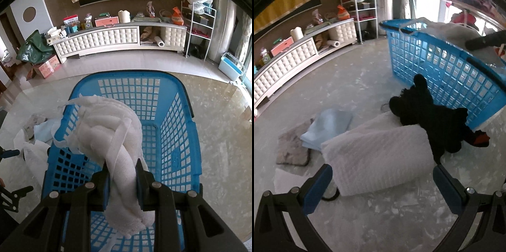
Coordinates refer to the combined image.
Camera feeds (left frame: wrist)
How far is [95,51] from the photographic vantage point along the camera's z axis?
1.294 meters

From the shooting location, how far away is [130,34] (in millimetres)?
1091

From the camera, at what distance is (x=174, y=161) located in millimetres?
169

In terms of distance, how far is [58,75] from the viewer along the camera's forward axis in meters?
1.237

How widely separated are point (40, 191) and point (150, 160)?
0.288m

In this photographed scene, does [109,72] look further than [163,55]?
No

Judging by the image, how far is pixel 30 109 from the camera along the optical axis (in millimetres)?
370

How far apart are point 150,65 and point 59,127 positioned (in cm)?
123.3

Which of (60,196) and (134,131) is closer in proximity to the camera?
(60,196)

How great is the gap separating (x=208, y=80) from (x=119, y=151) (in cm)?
45.5

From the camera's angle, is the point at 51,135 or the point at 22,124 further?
the point at 22,124

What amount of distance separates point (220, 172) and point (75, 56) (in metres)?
1.937

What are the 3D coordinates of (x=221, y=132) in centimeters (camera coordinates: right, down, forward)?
(26.2, 1.3, 24.7)

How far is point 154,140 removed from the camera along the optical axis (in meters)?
0.253

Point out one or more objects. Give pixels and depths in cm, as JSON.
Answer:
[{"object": "blue basket", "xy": [178, 124], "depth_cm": 16.8}, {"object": "white knotted towel", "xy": [110, 136], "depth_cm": 9.6}]

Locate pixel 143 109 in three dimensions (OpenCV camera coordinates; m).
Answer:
(0.036, -0.033, 0.243)

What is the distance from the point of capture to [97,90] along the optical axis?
197 millimetres

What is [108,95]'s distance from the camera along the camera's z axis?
0.696ft
